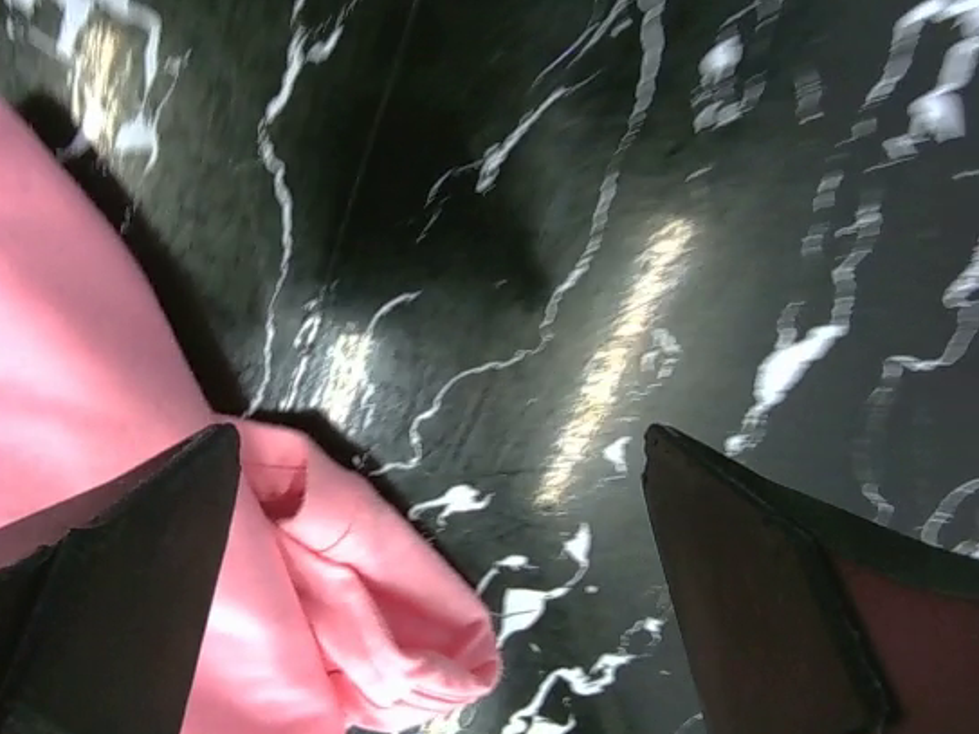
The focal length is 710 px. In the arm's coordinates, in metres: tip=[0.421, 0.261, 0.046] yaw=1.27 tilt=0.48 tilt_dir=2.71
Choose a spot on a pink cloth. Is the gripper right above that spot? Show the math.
Pink cloth: at (27, 377)
Spot straight below the gripper: (428, 368)
Offset right in the picture ≈ -0.083 m
Offset up in the picture ≈ 0.016 m
Picture right, in the arm's axes = (cos(yaw), sin(yaw)) = (cos(1.27), sin(1.27)) = (0.296, 0.955)
Picture up, in the arm's axes = (-sin(yaw), cos(yaw)) = (-0.955, 0.296)
Move = offset right · picture right + offset up · picture up = -0.083 · (0.296, 0.955) + 0.016 · (-0.955, 0.296) = (-0.040, -0.075) m
Goal = tip + move = (0.421, 0.261) + (-0.040, -0.075) = (0.381, 0.186) m
Distance to move = √((-0.040)² + (-0.075)²) = 0.085 m
Lined up (within 0.02 m)? 0.085 ≥ 0.02, so no
